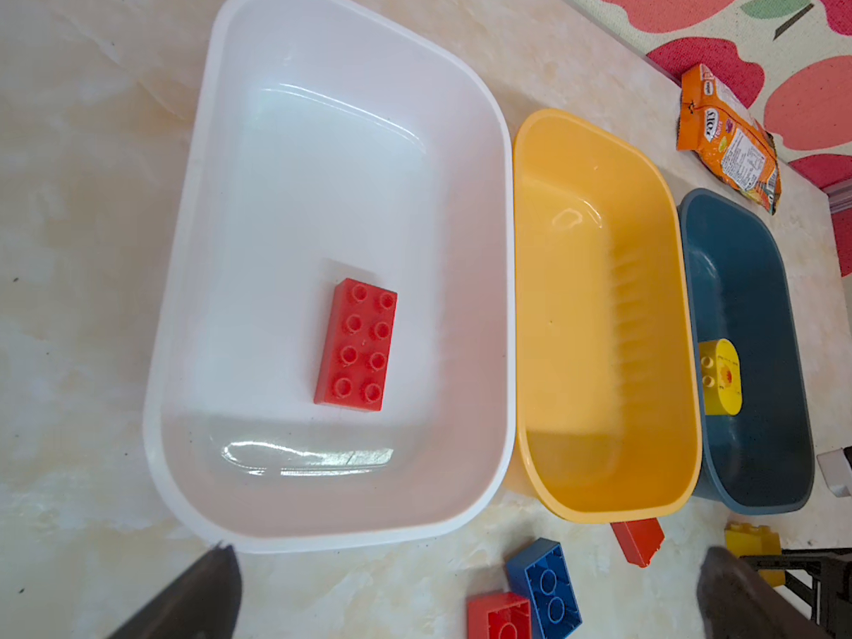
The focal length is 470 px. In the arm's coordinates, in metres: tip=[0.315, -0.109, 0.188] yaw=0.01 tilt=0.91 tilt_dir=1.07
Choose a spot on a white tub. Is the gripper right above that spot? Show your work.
White tub: at (348, 168)
Where the gripper would land: (295, 510)
Gap right in the image ≈ 0.023 m
Gap up in the image ≈ 0.181 m
Image right, in the arm's axes = (cos(yaw), sin(yaw)) = (cos(0.01), sin(0.01)) = (1.000, 0.010)
Image up, in the arm's axes = (-sin(yaw), cos(yaw)) = (-0.010, 1.000)
Move = gap right × image right + gap up × image up = 0.023 × (1.000, 0.010) + 0.181 × (-0.010, 1.000) = (0.021, 0.181) m
Target = tip + move = (0.315, -0.109) + (0.021, 0.181) = (0.336, 0.072) m
Length of the move = √(0.021² + 0.181²) = 0.182 m
Lined up (within 0.02 m)? 0.182 ≥ 0.02, so no
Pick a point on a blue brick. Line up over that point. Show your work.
Blue brick: at (536, 570)
Where the gripper would land: (295, 510)
Gap right in the image ≈ 0.155 m
Gap up in the image ≈ -0.045 m
Image right, in the arm's axes = (cos(yaw), sin(yaw)) = (cos(0.01), sin(0.01)) = (1.000, 0.010)
Image up, in the arm's axes = (-sin(yaw), cos(yaw)) = (-0.010, 1.000)
Move = gap right × image right + gap up × image up = 0.155 × (1.000, 0.010) + (-0.045) × (-0.010, 1.000) = (0.155, -0.043) m
Target = tip + move = (0.315, -0.109) + (0.155, -0.043) = (0.470, -0.152) m
Length of the move = √(0.155² + (-0.043)²) = 0.161 m
Already lined up (within 0.02 m)? 0.161 ≥ 0.02, so no
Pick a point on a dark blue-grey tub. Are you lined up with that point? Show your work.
Dark blue-grey tub: at (757, 474)
Where the gripper would land: (295, 510)
Gap right in the image ≈ 0.411 m
Gap up in the image ≈ 0.001 m
Image right, in the arm's axes = (cos(yaw), sin(yaw)) = (cos(0.01), sin(0.01)) = (1.000, 0.010)
Image up, in the arm's axes = (-sin(yaw), cos(yaw)) = (-0.010, 1.000)
Move = gap right × image right + gap up × image up = 0.411 × (1.000, 0.010) + 0.001 × (-0.010, 1.000) = (0.411, 0.005) m
Target = tip + move = (0.315, -0.109) + (0.411, 0.005) = (0.726, -0.104) m
Length of the move = √(0.411² + 0.005²) = 0.411 m
Lined up (within 0.02 m)? 0.411 ≥ 0.02, so no
